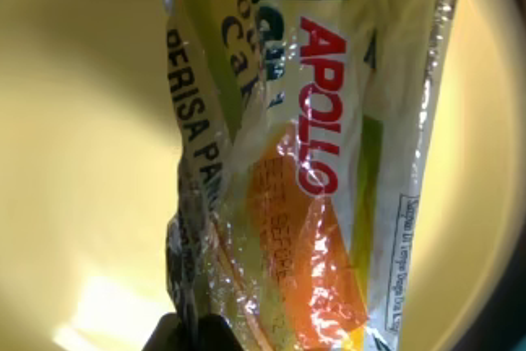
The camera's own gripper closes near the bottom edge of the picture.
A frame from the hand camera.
**Question:** Would the gripper still be short of the yellow-green plate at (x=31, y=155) after advancing 4 cm in the direction it points?
(1) Yes
(2) No
**Answer:** (1)

**Question:** How far sideways must you move the gripper to be aligned with the yellow-green plate?
(1) 4.9 cm to the left
(2) 4.9 cm to the right
**Answer:** (1)

